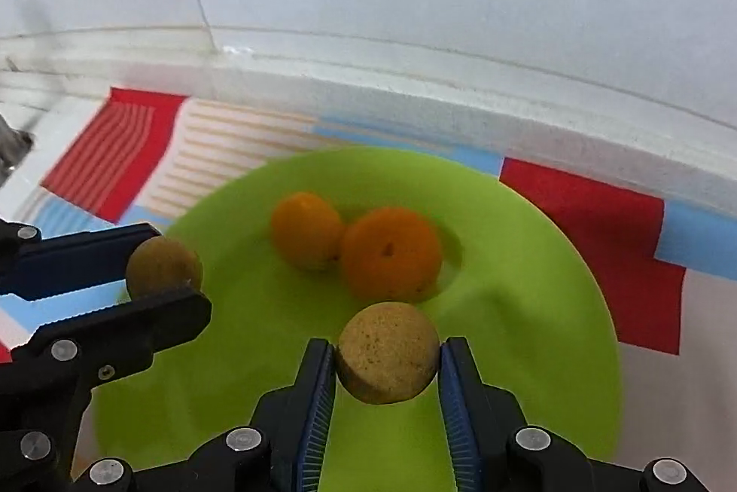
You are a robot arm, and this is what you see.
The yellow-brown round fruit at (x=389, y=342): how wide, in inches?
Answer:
About 1.0 in.
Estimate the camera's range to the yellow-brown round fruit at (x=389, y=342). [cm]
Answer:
About 11.0 cm.
